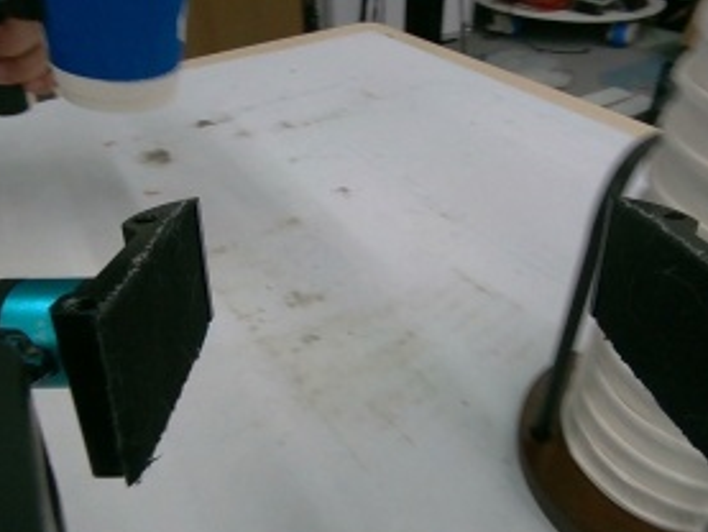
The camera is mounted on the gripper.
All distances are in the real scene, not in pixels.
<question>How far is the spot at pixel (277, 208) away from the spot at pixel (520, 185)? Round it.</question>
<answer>around 7 inches</answer>
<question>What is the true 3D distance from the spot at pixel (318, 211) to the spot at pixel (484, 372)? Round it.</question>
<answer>around 7 inches</answer>
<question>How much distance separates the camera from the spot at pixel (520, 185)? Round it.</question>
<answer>around 16 inches</answer>
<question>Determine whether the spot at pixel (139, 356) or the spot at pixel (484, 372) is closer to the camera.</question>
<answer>the spot at pixel (139, 356)</answer>
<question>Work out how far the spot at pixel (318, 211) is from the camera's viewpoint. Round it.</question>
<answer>around 15 inches</answer>
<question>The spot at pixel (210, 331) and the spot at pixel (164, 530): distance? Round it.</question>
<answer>around 4 inches</answer>
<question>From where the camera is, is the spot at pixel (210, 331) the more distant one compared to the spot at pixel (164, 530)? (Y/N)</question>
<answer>Y</answer>
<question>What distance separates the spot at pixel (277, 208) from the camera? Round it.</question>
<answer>around 15 inches</answer>
